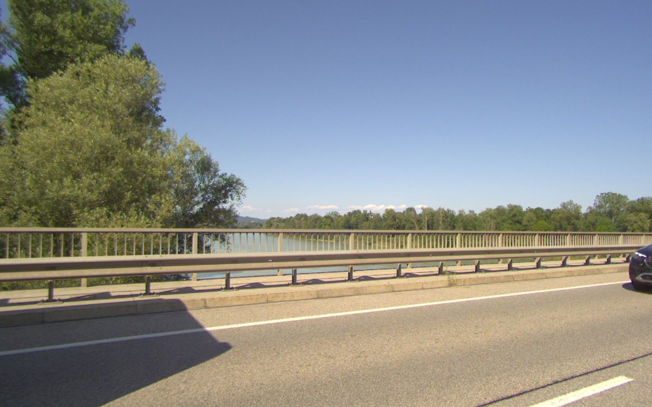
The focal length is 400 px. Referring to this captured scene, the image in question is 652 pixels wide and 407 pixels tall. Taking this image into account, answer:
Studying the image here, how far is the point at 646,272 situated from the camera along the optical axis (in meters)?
9.24

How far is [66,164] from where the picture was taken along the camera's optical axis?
896cm

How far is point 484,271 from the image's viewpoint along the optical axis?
996cm

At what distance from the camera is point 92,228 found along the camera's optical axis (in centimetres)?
816

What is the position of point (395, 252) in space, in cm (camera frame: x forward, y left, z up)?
(878, -150, -102)

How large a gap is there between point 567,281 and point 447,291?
13.1ft

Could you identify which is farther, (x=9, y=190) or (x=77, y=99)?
(x=77, y=99)

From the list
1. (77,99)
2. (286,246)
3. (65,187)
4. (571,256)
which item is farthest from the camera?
(571,256)

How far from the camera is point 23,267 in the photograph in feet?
17.6

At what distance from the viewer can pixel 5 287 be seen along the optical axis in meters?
6.08

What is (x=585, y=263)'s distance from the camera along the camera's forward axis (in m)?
12.7

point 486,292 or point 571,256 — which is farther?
point 571,256

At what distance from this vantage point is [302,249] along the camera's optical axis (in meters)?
7.53

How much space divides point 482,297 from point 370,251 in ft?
7.52

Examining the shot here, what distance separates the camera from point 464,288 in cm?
824

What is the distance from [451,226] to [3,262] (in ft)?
33.6

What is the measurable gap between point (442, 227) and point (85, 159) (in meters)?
9.16

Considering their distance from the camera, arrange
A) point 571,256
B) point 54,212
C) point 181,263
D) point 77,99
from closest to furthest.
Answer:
1. point 181,263
2. point 54,212
3. point 77,99
4. point 571,256

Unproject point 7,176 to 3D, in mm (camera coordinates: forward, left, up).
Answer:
(7809, 6293, 520)

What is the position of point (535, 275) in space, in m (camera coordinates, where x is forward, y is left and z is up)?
(10.76, -5.54, -1.83)

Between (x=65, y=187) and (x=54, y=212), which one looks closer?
(x=65, y=187)

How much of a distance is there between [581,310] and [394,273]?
356cm

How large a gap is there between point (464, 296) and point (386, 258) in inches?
69.1
